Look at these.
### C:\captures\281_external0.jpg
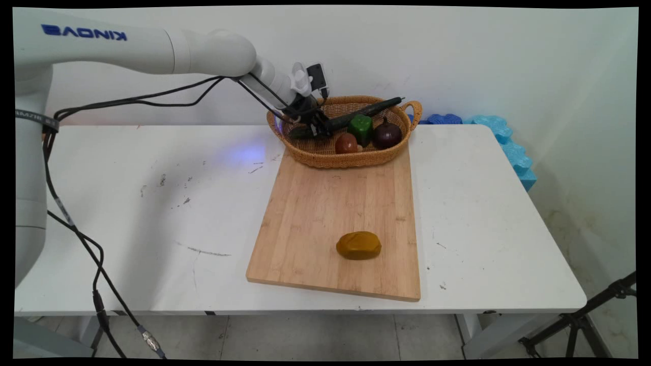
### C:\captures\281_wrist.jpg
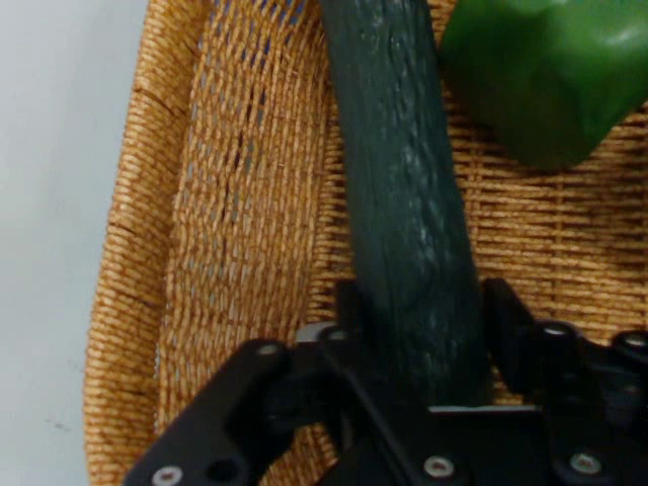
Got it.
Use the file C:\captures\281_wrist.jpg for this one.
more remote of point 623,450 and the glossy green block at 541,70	the glossy green block at 541,70
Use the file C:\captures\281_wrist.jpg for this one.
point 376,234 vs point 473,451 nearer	point 473,451
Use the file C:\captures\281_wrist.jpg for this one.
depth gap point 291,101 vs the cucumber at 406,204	7.6 cm
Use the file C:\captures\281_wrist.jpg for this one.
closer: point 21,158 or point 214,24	point 214,24
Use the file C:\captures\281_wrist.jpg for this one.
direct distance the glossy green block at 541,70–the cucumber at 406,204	5.0 cm
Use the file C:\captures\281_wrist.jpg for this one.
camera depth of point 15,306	35.0 cm
